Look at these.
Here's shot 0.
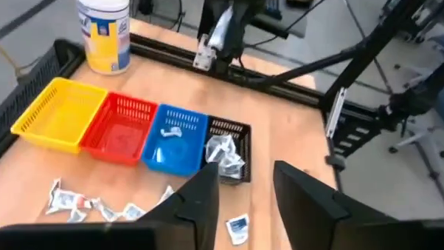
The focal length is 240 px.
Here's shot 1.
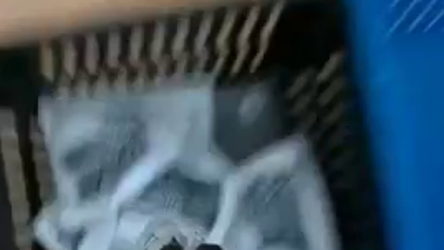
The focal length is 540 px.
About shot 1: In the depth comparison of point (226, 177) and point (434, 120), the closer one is point (226, 177).
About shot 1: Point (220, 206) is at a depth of 166 mm.
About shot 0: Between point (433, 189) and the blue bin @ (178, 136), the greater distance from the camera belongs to point (433, 189).
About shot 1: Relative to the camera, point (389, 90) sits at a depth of 150 mm.
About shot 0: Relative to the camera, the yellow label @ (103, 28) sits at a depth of 523 mm.
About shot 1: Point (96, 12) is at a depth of 201 mm.
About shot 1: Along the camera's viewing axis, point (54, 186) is 166 mm out.
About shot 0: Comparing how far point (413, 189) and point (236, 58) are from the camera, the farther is point (413, 189).
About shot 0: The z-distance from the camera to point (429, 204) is 1758 mm.
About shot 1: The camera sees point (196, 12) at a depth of 153 mm.
